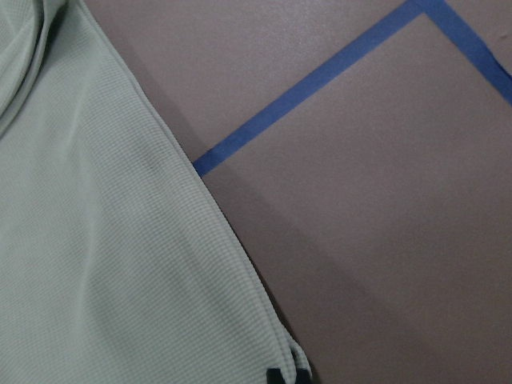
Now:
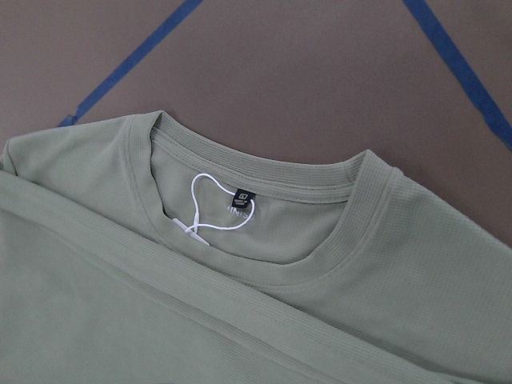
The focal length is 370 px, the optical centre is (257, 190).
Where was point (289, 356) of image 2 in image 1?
out of view
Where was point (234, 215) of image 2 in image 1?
out of view
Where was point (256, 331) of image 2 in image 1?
out of view
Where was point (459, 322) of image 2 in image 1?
out of view
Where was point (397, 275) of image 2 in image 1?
out of view
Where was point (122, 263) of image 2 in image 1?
out of view
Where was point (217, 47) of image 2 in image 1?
[268, 206]
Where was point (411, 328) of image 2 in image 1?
out of view
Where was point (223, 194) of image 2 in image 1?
out of view
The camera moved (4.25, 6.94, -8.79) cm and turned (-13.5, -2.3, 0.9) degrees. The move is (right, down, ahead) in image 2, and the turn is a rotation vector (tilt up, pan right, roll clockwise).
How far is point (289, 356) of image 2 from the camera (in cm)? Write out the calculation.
Match in image 1: out of view, so can't triangulate
Depth by eye ≈ 27.1 cm
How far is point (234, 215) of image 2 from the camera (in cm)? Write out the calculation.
Match in image 1: out of view, so can't triangulate
Depth by eye ≈ 27.7 cm
